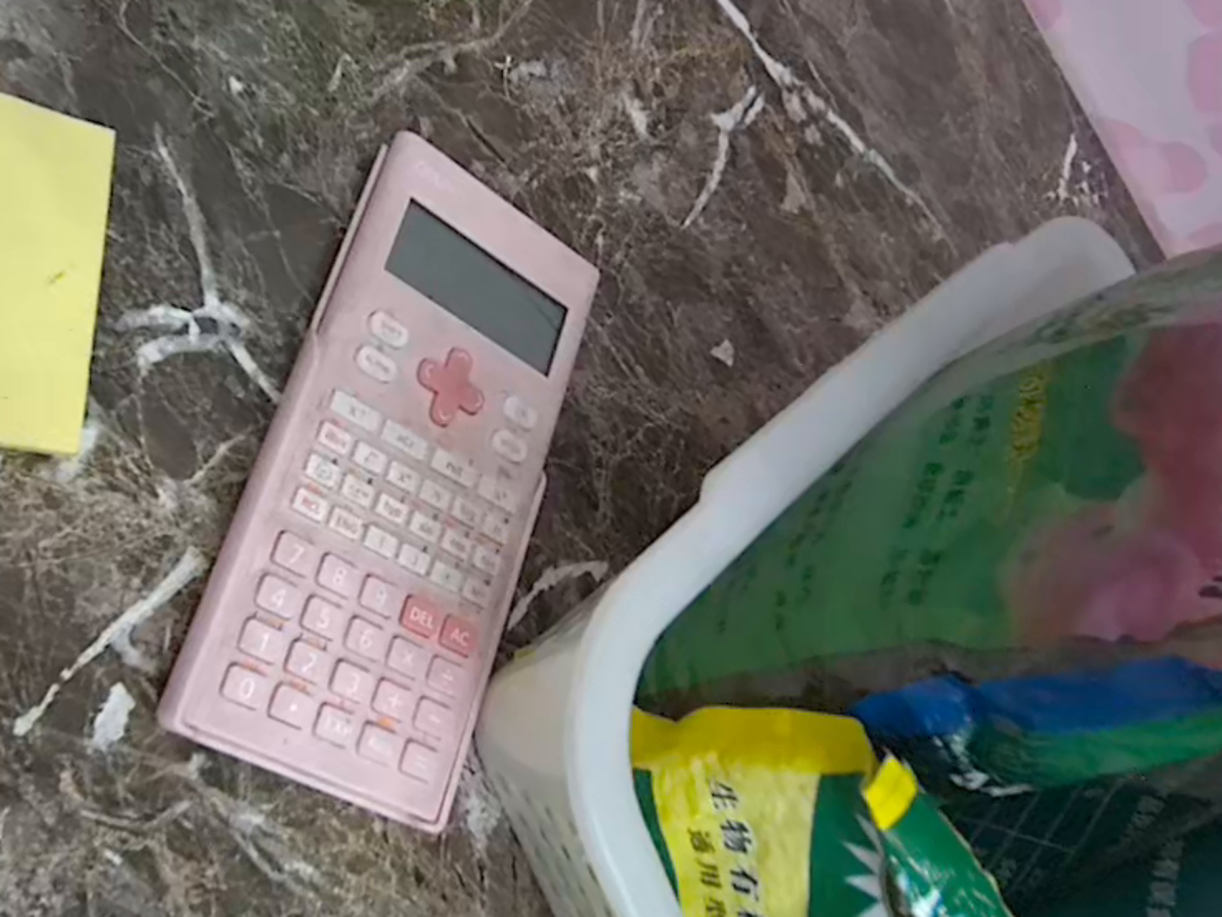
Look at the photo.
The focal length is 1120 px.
Please give distance of the yellow printed fertilizer bag at pixel [844, 912] from the white basket at pixel [578, 788]. I need it in inches.
They're about 2.2in apart.

Please compare the yellow printed fertilizer bag at pixel [844, 912] and the pink calculator and say which is nearer to the camera.
Pretty sure it's the yellow printed fertilizer bag.

real length of the pink calculator? I need it in inches.
Maybe 6.2in.

From the camera, how far is the white basket? I need it in inches.
Approximately 8.2in.

